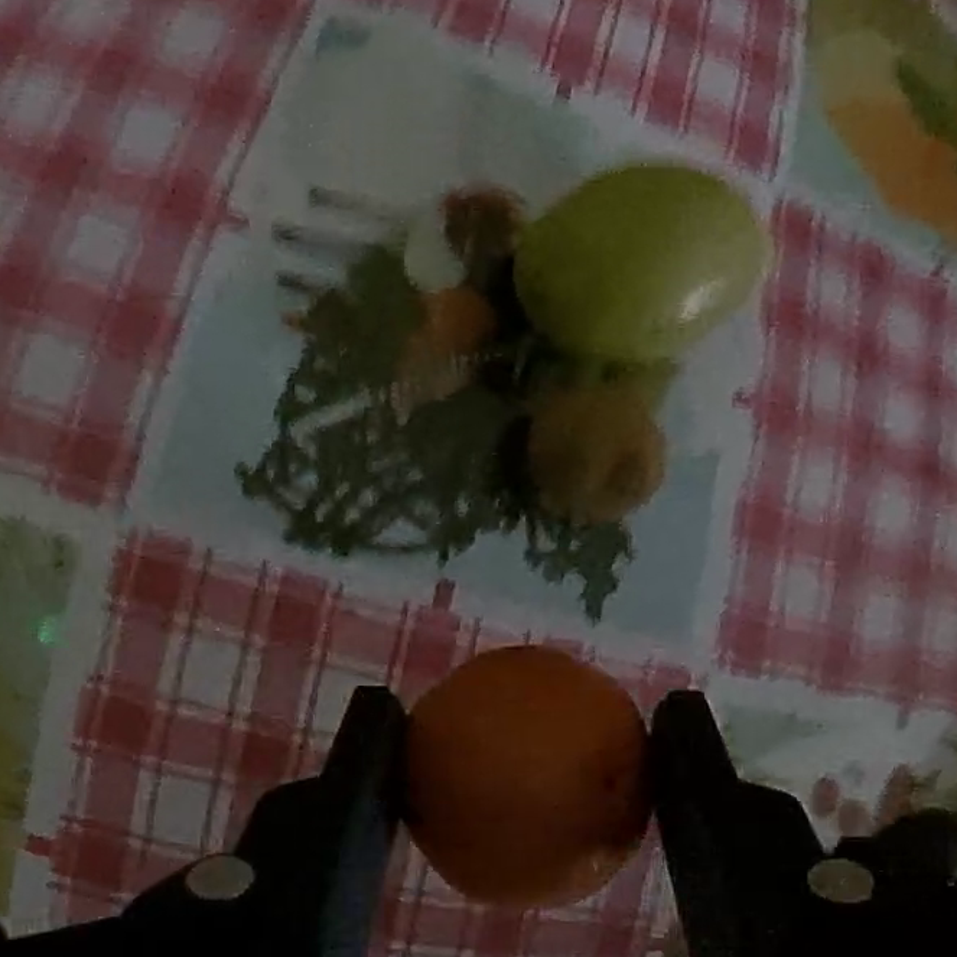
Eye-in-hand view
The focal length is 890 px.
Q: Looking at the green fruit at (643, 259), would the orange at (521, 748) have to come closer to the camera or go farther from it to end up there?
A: farther
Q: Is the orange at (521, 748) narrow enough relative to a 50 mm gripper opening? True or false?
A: true
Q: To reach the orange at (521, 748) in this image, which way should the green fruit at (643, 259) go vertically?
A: down
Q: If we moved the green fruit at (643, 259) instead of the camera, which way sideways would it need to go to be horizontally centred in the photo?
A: left
